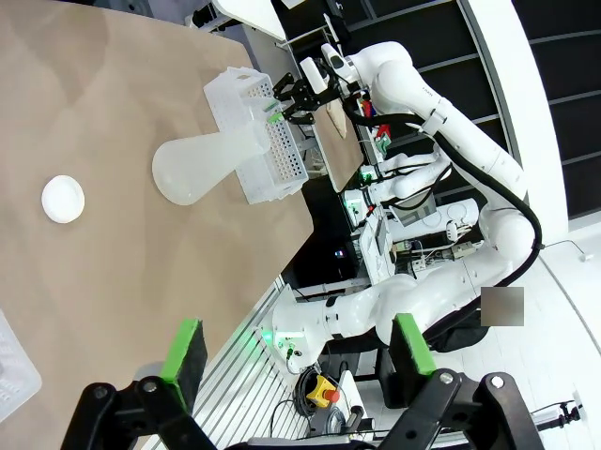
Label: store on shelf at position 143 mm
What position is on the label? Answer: 143 mm
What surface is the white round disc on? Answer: A tan tabletop
Looking at this photo, what's the depth of the point at 514,122? A rough figure will do. Answer: 3.7 m
The point at 245,33 — depth? A rough figure will do. Answer: 3.2 m
Depth to the point at 225,364, please. A rough figure will do. Answer: 0.7 m
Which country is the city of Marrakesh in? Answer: Marrakesh is in Morocco.
How far is the frosted conical flask at 203,164 from me, looking through this camera? A rough figure will do. Answer: 0.4 m
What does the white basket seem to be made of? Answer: Plastic
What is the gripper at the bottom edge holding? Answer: Nothing
